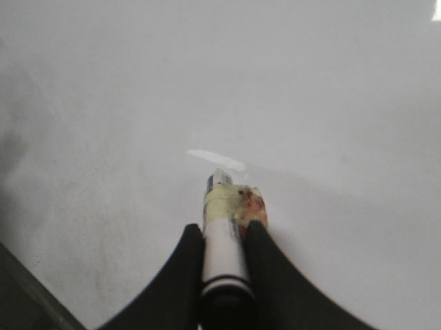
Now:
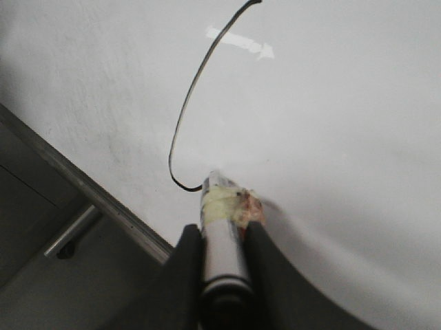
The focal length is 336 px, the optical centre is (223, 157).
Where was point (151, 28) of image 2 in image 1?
[148, 183]
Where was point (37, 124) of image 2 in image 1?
[25, 255]
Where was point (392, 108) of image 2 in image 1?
[341, 267]
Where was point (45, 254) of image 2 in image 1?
out of view
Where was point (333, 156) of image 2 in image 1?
hidden
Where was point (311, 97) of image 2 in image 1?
hidden
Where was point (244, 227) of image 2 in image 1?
on the gripper
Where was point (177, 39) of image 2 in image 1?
[170, 194]
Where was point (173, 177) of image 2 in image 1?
hidden
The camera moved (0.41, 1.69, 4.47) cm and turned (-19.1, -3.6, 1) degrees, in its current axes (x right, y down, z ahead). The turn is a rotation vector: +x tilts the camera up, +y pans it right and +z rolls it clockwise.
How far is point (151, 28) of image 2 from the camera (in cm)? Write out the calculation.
Match in image 1: (148, 183)
Lens distortion: small
Corrected for the turn = (148, 183) rotated by (19.1, 3.6, -1) degrees = (168, 71)
Parallax in y = 71 − 28 = 43 px
Pixels from centre = 71 − 157 = -86 px
Depth = (focal length × move down − pixels from centre × move ahead) ÷ parallax = (336 × 1.69 − (-86) × 4.47) ÷ 43 = (567.84 − (-384.42)) ÷ 43 = 952.26 ÷ 43 = 22.1 cm
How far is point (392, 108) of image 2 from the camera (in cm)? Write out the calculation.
Match in image 1: (341, 267)
Lens distortion: small
Corrected for the turn = (341, 267) rotated by (19.1, 3.6, -1) degrees = (360, 150)
Parallax in y = 150 − 108 = 42 px
Pixels from centre = 150 − 157 = -7 px
Depth = (focal length × move down − pixels from centre × move ahead) ÷ parallax = (336 × 1.69 − (-7) × 4.47) ÷ 42 = (567.84 − (-31.29)) ÷ 42 = 599.13 ÷ 42 = 14.3 cm
